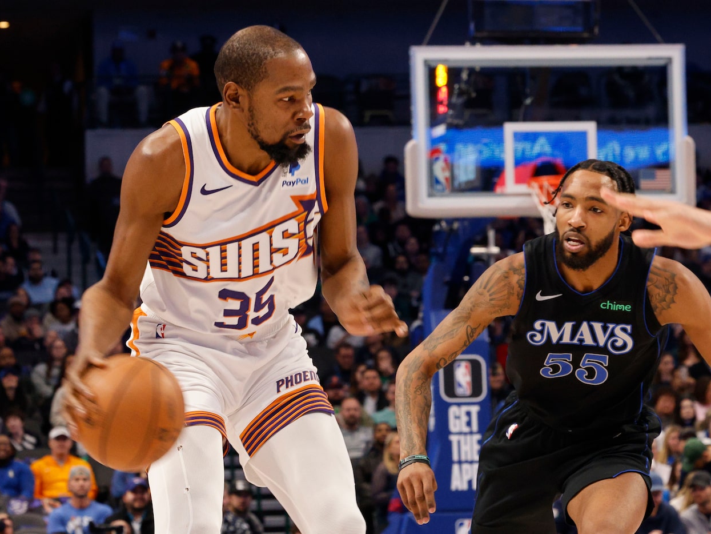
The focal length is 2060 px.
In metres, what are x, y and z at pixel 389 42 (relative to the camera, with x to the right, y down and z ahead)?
(0.59, -3.90, 35.72)

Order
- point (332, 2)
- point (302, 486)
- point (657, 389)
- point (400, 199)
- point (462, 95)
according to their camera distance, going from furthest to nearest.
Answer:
1. point (332, 2)
2. point (400, 199)
3. point (657, 389)
4. point (462, 95)
5. point (302, 486)

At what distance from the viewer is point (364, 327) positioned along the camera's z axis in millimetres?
6727

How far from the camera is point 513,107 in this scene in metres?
16.3

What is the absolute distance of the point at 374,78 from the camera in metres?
31.2

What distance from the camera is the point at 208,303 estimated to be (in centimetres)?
727

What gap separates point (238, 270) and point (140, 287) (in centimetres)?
47

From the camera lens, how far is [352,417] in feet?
61.5

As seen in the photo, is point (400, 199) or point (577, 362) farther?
point (400, 199)

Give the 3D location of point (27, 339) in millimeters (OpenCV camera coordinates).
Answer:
(-3571, 786, 22399)

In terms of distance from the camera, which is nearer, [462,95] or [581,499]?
[581,499]

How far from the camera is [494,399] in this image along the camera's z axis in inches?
799

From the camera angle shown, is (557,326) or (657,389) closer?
(557,326)

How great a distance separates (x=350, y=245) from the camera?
7.55m

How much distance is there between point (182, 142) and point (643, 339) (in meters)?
2.24

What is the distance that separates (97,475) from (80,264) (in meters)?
11.2

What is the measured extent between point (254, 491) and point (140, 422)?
13.2m

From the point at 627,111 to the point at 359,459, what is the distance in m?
4.14

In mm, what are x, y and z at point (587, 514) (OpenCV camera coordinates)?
(877, 934, 7767)

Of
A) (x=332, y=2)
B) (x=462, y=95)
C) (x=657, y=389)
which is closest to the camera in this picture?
(x=462, y=95)

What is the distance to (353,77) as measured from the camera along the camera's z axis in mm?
31328

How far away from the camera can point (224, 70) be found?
6989 millimetres

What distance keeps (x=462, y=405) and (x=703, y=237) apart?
1091 centimetres
